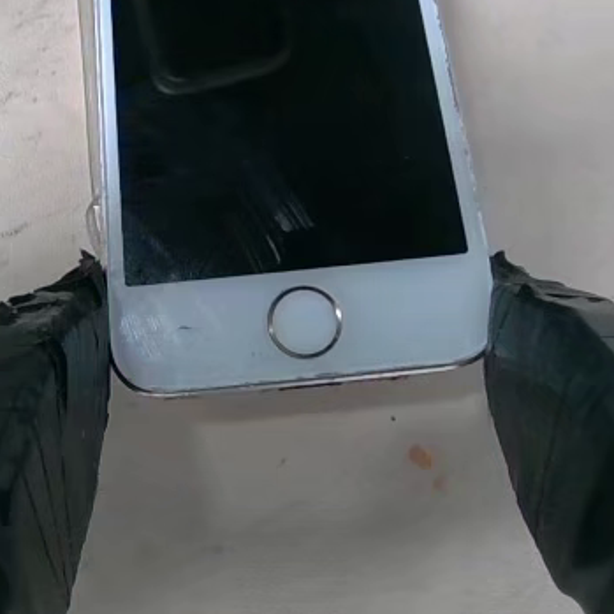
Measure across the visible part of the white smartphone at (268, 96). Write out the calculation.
True size ≈ 5.6 cm
Edges: (94, 111), (452, 81)
Size in pixels = sqrt((452 - 94)^2 + (111 - 81)^2) = 359 px
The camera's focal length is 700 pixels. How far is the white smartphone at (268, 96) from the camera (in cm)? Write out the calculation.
Depth = focal length * true size / size in pixels = 700 * 5.6 / 359 = 10.9 cm
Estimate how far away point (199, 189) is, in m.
0.102
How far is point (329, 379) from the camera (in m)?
0.095
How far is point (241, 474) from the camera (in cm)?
10.7
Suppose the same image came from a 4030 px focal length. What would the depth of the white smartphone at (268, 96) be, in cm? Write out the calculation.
Depth = focal length * true size / size in pixels = 4030 * 5.6 / 359 = 62.9 cm
